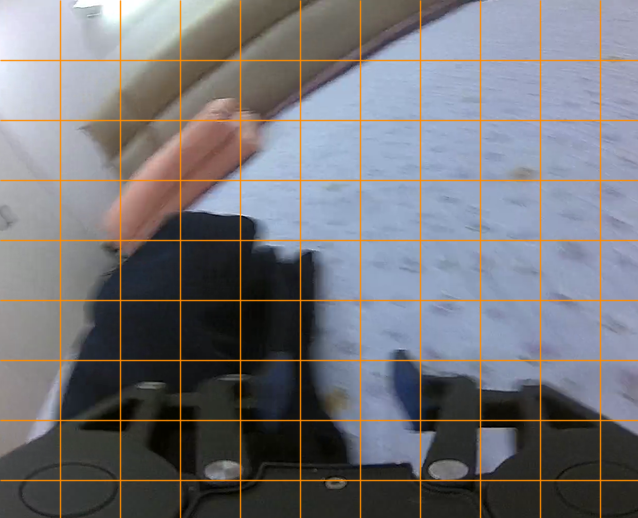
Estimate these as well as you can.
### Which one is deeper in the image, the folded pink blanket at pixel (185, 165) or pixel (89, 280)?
pixel (89, 280)

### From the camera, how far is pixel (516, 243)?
about 242 millimeters

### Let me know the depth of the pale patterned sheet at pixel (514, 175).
about 300 millimeters

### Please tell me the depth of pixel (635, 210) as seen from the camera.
about 189 millimeters

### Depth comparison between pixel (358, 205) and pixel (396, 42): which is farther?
pixel (396, 42)

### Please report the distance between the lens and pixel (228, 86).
about 1597 millimeters

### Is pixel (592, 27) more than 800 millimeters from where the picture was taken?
no

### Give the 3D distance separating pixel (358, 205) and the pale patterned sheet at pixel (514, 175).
about 184 millimeters

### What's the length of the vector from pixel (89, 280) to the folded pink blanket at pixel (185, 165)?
about 1224 millimeters

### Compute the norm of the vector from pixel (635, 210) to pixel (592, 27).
about 544 millimeters

